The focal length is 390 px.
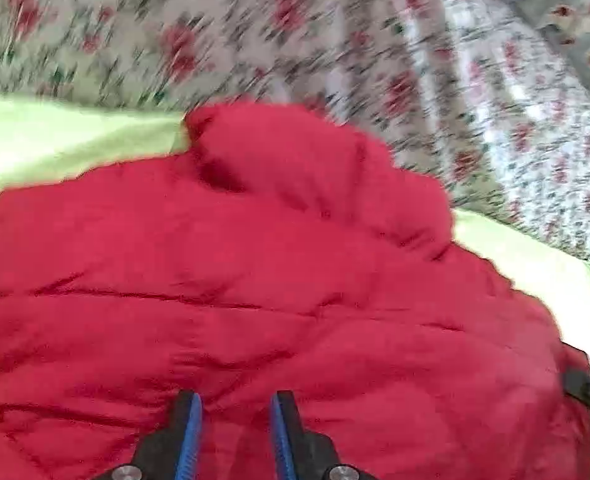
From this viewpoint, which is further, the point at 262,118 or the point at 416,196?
the point at 416,196

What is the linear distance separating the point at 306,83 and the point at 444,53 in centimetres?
15.5

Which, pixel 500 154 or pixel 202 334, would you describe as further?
pixel 500 154

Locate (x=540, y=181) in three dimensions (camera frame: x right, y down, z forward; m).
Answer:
(0.404, -0.111, 0.539)

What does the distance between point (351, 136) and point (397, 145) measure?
0.137m

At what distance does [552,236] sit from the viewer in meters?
0.610

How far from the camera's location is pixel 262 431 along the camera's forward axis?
122mm

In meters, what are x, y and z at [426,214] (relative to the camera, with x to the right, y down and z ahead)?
(0.117, -0.025, 0.332)

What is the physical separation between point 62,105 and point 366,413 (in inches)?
13.39

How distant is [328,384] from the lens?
0.138 meters

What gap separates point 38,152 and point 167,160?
0.335ft

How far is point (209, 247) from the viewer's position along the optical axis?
15.2cm

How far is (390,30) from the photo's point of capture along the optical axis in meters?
0.327

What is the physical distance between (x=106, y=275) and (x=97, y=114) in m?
0.230

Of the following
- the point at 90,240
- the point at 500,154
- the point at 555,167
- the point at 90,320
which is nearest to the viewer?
the point at 90,320

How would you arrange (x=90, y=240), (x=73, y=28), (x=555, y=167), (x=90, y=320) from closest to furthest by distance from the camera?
(x=90, y=320) → (x=90, y=240) → (x=73, y=28) → (x=555, y=167)

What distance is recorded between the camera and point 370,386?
0.144 m

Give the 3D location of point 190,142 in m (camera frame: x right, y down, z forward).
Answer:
(-0.074, -0.074, 0.272)

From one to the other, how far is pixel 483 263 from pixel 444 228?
5.9 centimetres

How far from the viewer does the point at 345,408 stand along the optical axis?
0.136 metres

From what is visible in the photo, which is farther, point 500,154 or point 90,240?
point 500,154

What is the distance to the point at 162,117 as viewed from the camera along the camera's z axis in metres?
0.317

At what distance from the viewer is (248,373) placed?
0.427 ft
